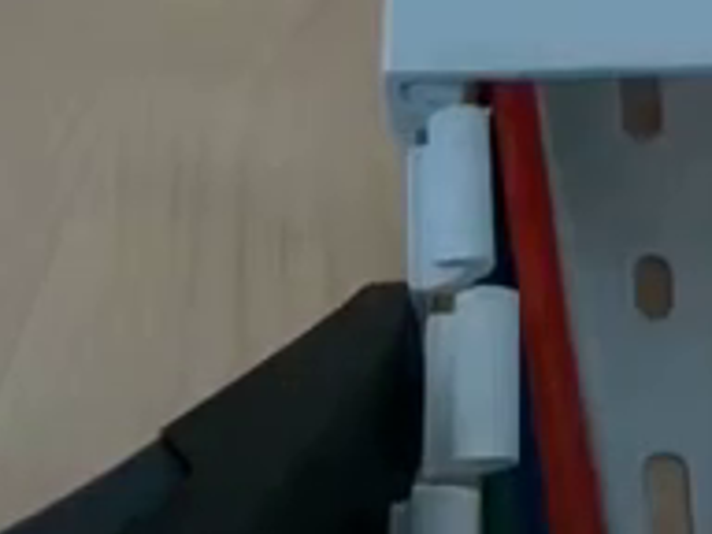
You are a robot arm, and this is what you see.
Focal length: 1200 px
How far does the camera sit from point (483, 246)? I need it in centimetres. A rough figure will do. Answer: About 9 centimetres
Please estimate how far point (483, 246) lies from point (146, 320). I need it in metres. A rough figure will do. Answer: About 0.06 metres
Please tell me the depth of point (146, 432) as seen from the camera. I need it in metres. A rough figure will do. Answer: About 0.14 metres
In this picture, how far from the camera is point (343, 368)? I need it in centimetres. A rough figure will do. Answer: About 9 centimetres
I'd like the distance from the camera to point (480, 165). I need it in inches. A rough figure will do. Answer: About 4 inches
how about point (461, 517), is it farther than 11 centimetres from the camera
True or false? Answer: False
